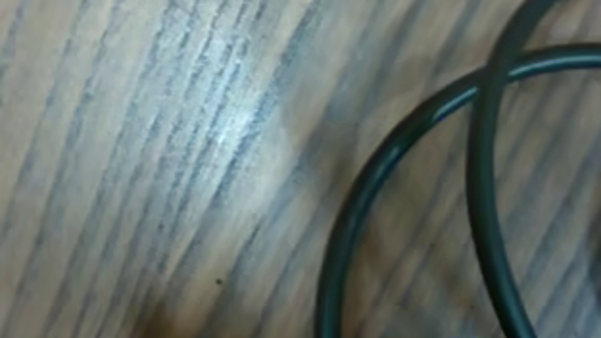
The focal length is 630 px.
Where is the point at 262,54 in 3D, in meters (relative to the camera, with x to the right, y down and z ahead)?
(-0.008, -0.023, 0.125)

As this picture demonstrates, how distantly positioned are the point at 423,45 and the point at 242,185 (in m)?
0.04

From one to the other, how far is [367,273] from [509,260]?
27 mm

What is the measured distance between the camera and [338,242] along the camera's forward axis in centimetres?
12.4

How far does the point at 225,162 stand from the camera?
127 millimetres

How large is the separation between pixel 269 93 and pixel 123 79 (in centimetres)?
3.1

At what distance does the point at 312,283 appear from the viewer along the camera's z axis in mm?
127

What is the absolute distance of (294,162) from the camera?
126mm

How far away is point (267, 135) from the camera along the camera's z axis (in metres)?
0.13

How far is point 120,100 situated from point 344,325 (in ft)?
0.21

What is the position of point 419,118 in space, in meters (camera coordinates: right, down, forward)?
(0.023, -0.010, 0.122)

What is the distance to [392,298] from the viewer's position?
12.6 centimetres

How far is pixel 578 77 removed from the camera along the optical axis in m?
0.12

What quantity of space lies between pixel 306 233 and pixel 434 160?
0.03 meters

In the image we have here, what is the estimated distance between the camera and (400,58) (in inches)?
4.87

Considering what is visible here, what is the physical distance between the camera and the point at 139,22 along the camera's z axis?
0.416 ft

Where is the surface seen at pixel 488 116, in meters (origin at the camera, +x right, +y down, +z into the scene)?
(0.035, -0.010, 0.118)

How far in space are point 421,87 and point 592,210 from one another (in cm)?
4.0
